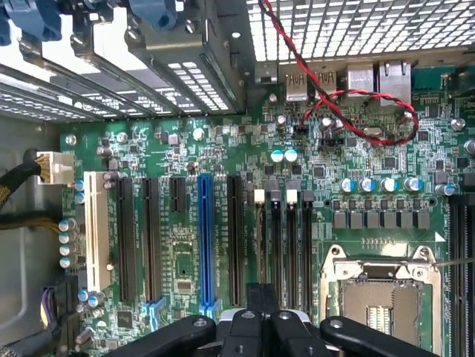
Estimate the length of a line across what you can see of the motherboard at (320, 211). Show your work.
Actual size ≈ 28.4 cm
Edges: (63, 211), (466, 211)
Apparent size = 466 − 63 = 403 px
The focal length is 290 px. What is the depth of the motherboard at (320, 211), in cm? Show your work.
Distance from the camera = focal length × actual size / apparent size = 290 × 28.4 / 403 = 20.4 cm
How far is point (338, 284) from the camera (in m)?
0.20
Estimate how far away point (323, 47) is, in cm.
15.0
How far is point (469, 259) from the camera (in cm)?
18.4
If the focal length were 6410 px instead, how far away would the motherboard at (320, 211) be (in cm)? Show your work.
Distance from the camera = focal length × actual size / apparent size = 6410 × 28.4 / 403 = 451.7 cm
